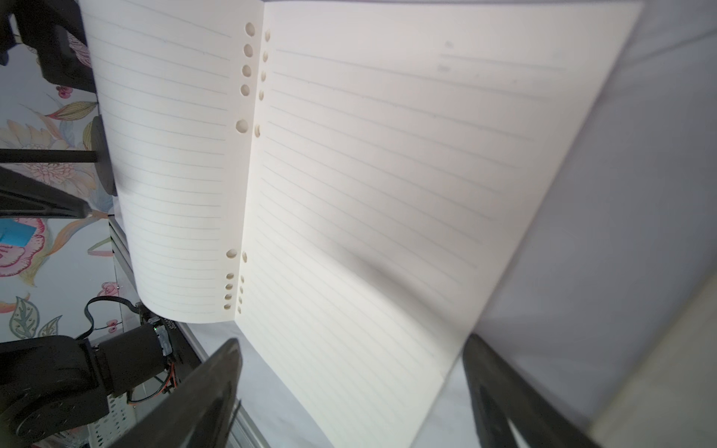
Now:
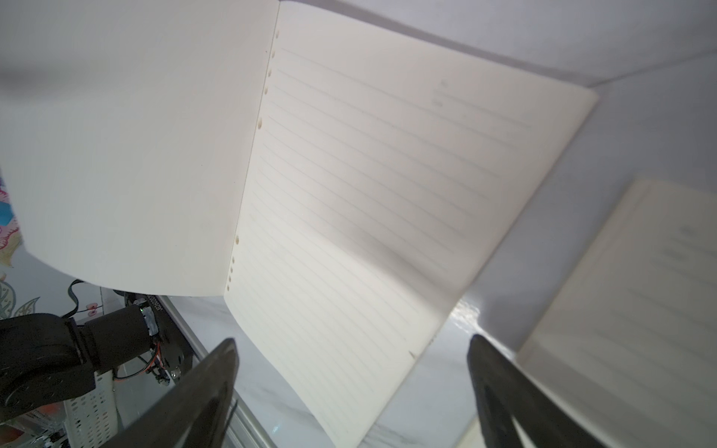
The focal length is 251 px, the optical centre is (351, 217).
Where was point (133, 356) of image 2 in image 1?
[147, 378]
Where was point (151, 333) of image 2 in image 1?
[165, 353]
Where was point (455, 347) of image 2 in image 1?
hidden
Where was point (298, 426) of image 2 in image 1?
out of view
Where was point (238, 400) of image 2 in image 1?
[253, 429]
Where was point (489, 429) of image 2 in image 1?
on the gripper
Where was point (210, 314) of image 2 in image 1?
[222, 335]
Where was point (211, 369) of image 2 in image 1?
on the gripper
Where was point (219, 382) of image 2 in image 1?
on the gripper
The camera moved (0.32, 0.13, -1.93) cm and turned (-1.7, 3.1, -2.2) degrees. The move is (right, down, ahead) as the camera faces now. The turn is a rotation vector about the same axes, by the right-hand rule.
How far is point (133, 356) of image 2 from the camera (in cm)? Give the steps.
Same point in image 1: (147, 378)
Lens distortion: small, but non-square pixels can throw off triangulation
Estimated depth ≈ 31.8 cm
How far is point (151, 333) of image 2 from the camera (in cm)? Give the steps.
Same point in image 1: (165, 353)
Lens distortion: small, but non-square pixels can throw off triangulation
Estimated depth ≈ 32.3 cm
